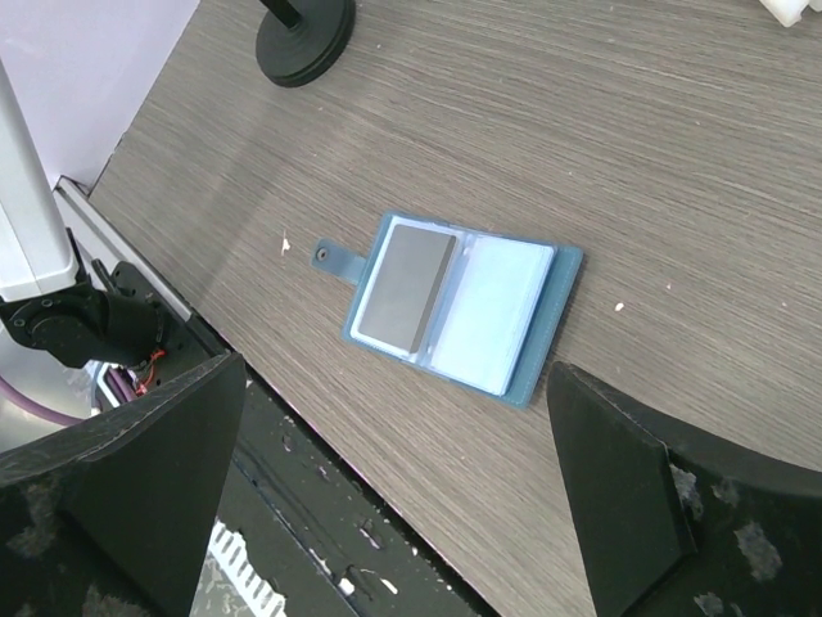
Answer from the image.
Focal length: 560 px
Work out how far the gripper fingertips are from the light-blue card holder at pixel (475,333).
8 inches, roughly.
